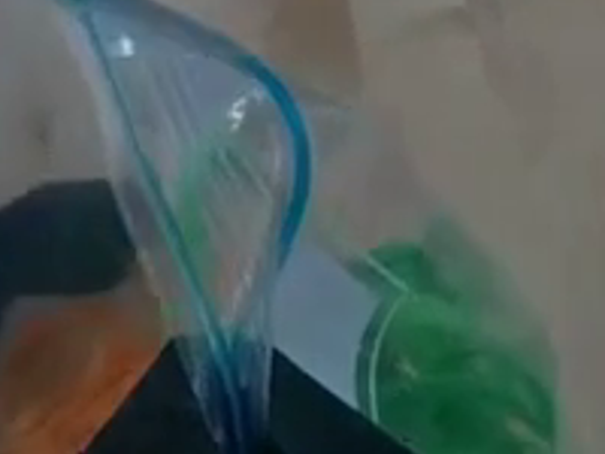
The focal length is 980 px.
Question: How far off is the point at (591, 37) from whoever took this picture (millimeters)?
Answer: about 377 millimeters

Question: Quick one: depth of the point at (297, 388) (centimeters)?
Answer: about 9 centimeters

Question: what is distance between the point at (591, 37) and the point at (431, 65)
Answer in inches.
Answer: about 2 inches

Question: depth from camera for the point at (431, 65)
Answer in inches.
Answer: about 15 inches

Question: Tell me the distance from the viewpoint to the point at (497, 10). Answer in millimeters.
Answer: about 390 millimeters

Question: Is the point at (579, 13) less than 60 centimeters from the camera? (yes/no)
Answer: yes

